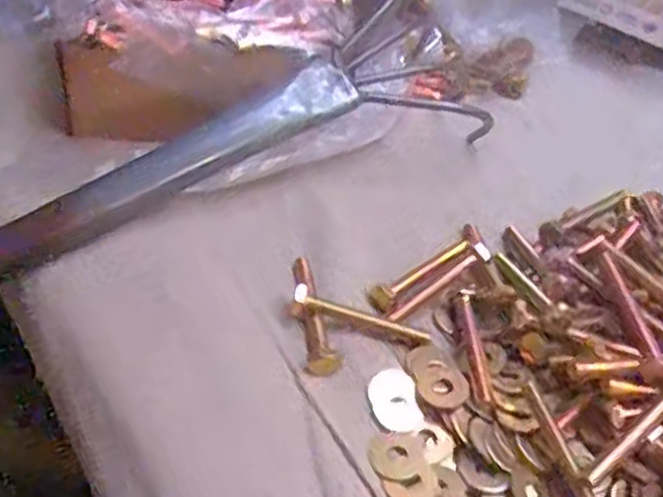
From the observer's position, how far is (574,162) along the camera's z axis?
0.480 m

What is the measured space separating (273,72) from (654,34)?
305 mm

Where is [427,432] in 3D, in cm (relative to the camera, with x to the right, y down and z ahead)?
(4.0, 7.6, 31.5)

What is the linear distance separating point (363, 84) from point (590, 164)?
173 mm

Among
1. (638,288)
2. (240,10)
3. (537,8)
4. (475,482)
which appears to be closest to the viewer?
(475,482)

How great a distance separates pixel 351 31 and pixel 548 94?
0.542 ft

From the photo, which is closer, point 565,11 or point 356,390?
point 356,390

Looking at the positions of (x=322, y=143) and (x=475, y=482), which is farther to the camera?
(x=322, y=143)

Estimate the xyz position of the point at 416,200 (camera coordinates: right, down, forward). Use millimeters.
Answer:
(48, -27, 421)

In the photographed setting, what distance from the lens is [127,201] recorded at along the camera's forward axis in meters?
0.355

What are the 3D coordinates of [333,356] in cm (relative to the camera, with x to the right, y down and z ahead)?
(0.1, 4.8, 33.3)

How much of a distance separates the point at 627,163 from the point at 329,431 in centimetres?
29.4

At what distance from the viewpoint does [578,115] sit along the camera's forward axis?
49.9 cm

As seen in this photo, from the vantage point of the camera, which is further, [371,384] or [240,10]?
[240,10]

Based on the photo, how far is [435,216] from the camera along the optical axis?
1.376 ft

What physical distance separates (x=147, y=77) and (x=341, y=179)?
0.381 ft

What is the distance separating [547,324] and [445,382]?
0.169ft

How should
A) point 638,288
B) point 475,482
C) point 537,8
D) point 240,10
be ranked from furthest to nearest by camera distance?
point 537,8
point 240,10
point 638,288
point 475,482

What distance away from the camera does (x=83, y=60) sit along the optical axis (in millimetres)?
368

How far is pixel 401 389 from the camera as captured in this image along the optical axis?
1.066ft

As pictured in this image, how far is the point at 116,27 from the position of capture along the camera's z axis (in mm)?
360

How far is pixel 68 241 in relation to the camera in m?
0.353

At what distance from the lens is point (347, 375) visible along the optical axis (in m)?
0.328
